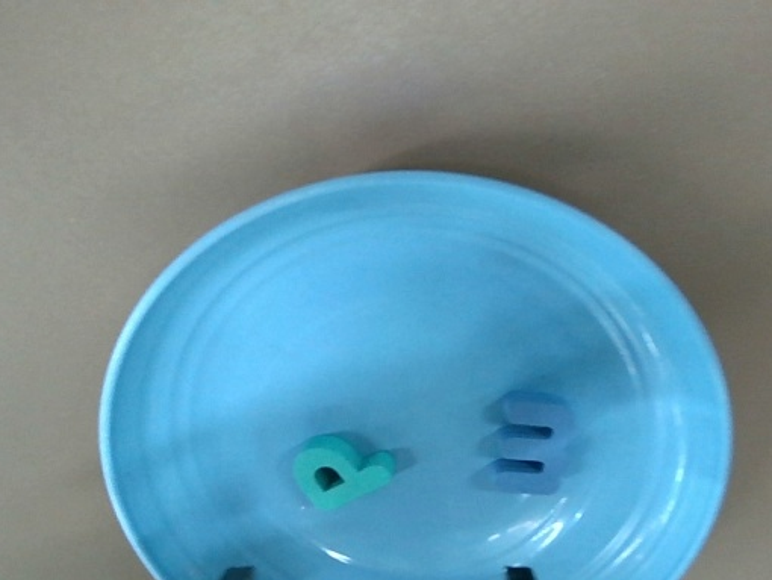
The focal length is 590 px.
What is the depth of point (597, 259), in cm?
15.9
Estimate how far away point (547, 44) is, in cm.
15.6
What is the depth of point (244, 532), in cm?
21.2
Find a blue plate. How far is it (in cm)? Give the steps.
Position in the image: (370, 309)
Endpoints: (135, 546), (692, 313)
Size in the image = sqrt((692 - 135)^2 + (546 - 313)^2) = 604 px
Actual size: about 18.8 cm
Depth = focal length * actual size / size in the image = 590 * 18.8 / 604 = 18.4 cm
